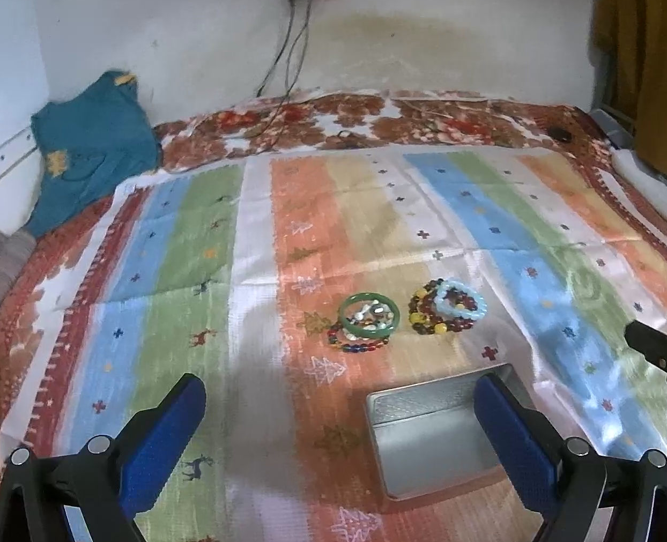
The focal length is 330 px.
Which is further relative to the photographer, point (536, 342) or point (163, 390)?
point (536, 342)

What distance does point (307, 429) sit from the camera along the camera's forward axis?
28.7 centimetres

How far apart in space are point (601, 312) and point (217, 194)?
72.2cm

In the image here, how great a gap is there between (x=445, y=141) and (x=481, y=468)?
831 mm

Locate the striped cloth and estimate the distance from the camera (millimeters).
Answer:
[238,254], 487 millimeters

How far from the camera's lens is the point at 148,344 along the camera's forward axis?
1.191 feet

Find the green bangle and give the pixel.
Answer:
(369,314)

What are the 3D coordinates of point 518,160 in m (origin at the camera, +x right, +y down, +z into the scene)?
(0.509, -0.314, 0.775)

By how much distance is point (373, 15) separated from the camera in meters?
0.80

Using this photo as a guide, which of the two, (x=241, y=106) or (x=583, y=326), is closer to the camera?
(x=583, y=326)

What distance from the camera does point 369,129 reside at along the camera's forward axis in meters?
0.86

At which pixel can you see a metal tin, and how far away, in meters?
[434, 433], 0.276 meters

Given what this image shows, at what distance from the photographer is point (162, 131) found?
87.1 centimetres

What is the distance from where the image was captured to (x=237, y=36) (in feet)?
2.63

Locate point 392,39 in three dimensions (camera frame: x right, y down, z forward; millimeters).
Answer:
(183, -748, 858)

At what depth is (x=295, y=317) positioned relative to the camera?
15.69 inches

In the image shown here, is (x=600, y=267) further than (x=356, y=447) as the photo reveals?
Yes

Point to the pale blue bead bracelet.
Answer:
[460,302]

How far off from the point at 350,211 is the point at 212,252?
24.2 cm

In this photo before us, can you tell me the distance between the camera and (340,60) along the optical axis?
2.951 ft

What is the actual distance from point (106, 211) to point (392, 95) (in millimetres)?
897
